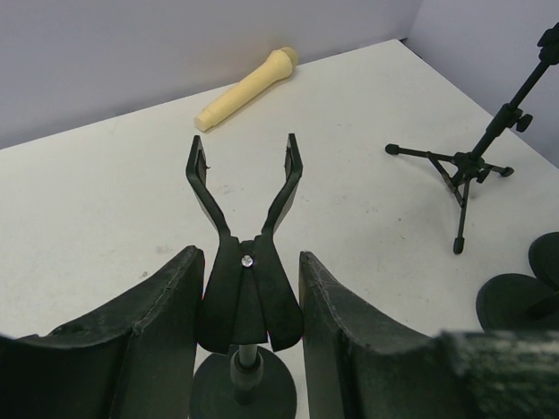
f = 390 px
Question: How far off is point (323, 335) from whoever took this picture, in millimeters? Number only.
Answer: 72

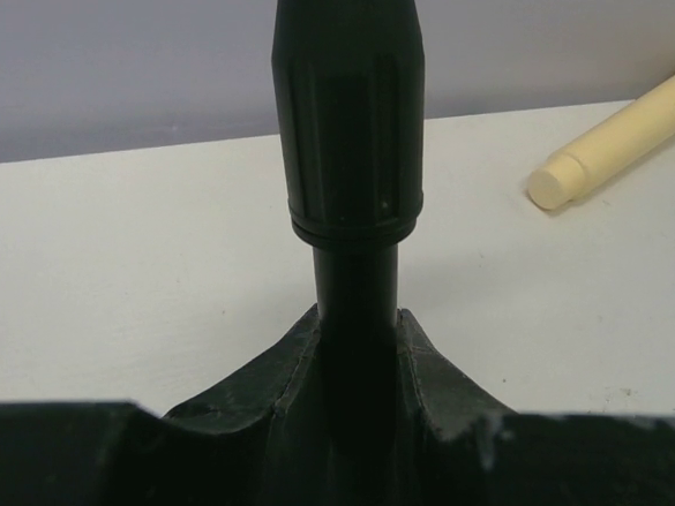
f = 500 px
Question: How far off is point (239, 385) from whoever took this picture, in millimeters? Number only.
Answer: 89

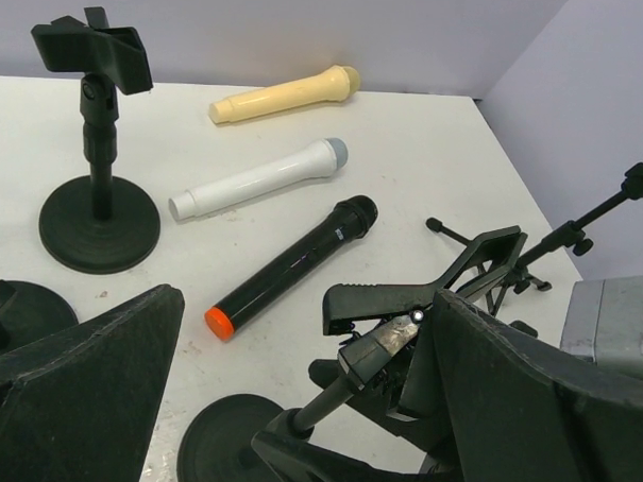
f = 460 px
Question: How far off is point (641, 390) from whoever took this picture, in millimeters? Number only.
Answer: 70

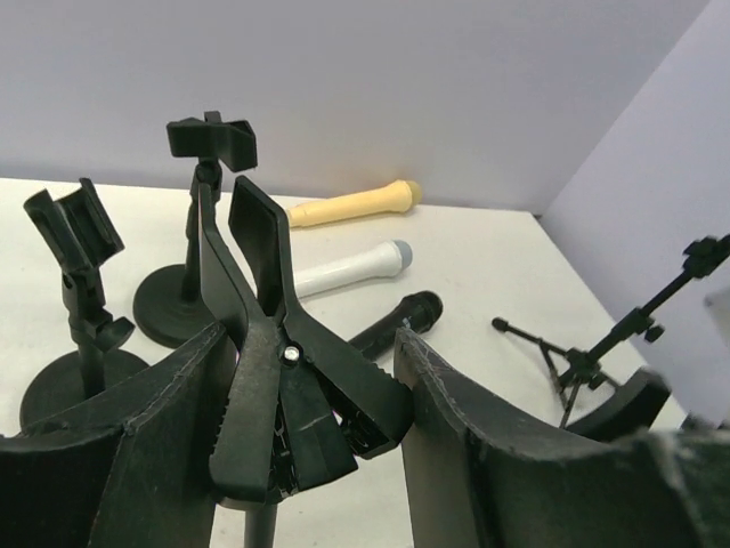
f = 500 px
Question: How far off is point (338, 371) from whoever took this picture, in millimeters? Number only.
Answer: 116

